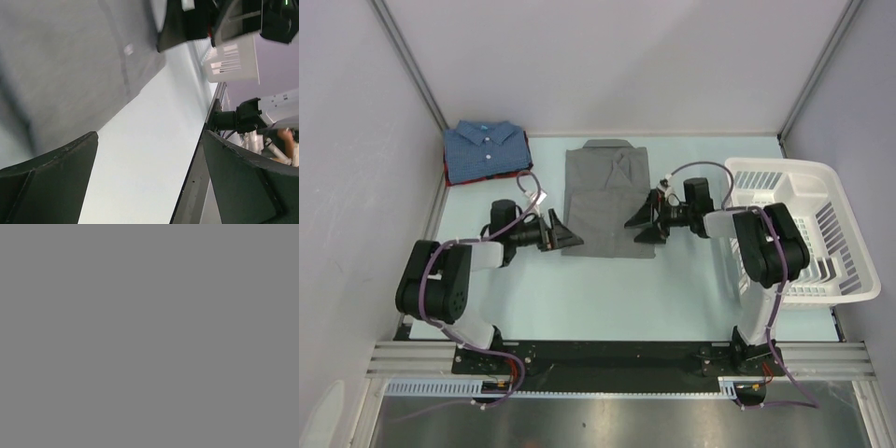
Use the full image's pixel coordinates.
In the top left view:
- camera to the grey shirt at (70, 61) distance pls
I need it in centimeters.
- Roughly 16.5 cm
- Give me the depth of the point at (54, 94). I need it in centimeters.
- Roughly 15.1 cm
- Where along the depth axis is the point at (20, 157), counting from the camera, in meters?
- Roughly 0.128 m
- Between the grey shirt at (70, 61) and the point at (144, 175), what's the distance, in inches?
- Roughly 7.1 in
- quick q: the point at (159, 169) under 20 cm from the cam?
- Nope
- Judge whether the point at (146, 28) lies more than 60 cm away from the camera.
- Nope
